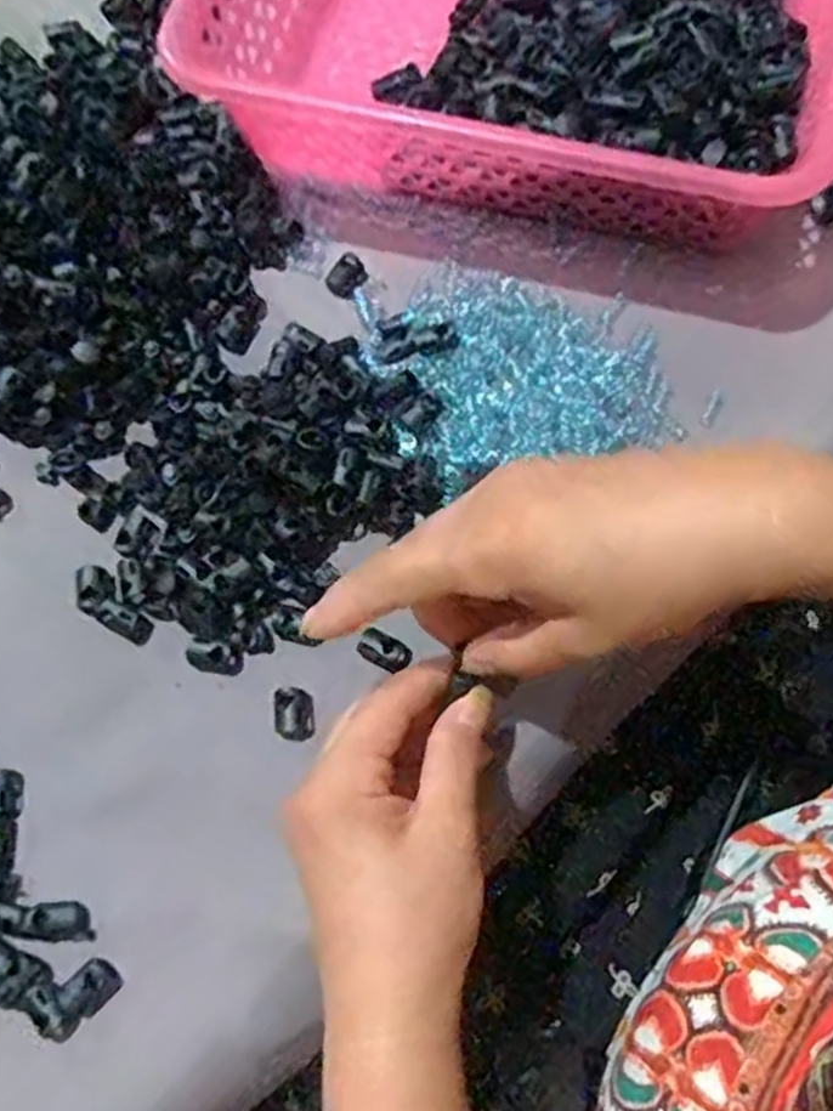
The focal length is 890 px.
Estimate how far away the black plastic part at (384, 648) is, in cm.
38.0
